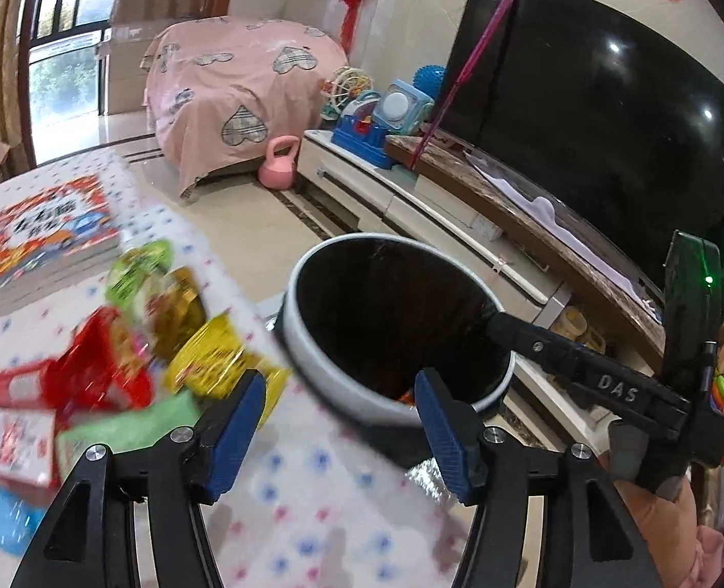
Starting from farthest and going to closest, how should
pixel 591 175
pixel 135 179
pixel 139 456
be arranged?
pixel 591 175 → pixel 135 179 → pixel 139 456

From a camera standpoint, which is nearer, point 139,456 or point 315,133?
point 139,456

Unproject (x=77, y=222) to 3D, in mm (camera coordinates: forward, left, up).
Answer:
(219, 291, 76)

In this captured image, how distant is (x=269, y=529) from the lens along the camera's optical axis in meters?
0.135

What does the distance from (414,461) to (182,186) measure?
134.7 centimetres

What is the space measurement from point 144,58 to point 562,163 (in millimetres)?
2227

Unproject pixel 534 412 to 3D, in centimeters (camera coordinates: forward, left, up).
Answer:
(83.9, -55.4, -37.1)

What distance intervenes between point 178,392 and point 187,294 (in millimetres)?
76

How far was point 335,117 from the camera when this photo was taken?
126.3 centimetres

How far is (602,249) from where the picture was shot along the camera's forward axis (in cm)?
73.7

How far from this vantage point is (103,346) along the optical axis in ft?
0.382

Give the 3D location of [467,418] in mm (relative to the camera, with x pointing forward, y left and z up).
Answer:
(87, -33, -38)

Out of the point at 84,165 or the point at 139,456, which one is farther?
the point at 84,165

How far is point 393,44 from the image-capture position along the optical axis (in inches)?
45.92

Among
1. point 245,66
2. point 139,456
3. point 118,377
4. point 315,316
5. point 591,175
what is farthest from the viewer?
point 245,66

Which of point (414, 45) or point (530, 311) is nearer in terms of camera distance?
point (530, 311)

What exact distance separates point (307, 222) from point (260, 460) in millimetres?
1190

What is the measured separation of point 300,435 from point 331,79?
143.2 centimetres

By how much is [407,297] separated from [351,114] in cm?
108.5

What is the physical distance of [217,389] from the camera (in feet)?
0.469

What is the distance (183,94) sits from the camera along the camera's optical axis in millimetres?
1021

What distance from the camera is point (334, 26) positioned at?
1.194 meters

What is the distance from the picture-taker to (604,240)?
2.381 feet
